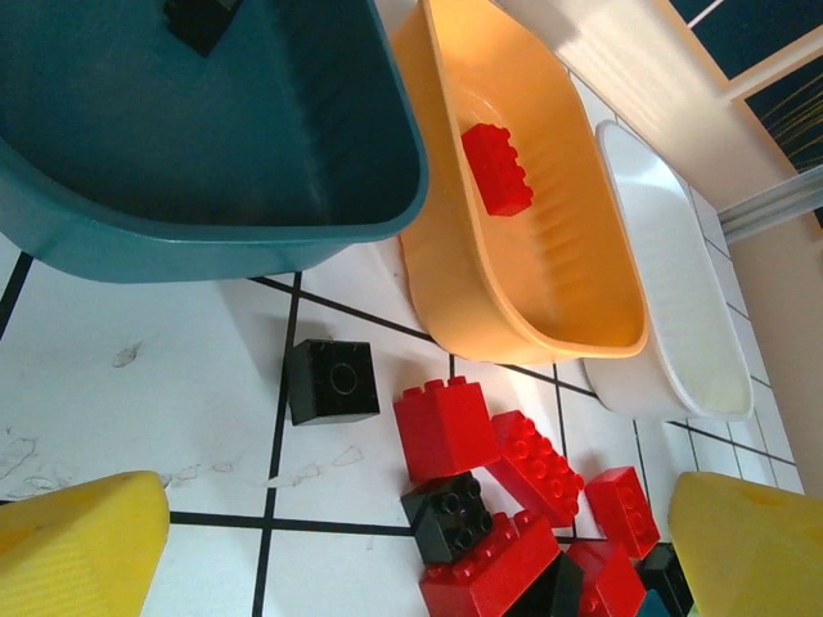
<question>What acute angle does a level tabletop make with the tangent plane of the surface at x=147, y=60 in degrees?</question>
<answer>1</answer>
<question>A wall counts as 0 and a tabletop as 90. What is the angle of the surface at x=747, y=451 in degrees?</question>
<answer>90</answer>
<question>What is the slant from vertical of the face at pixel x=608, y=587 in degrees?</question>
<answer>88</answer>
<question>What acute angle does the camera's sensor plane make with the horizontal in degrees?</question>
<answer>46</answer>
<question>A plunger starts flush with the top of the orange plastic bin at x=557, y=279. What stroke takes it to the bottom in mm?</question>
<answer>63</answer>
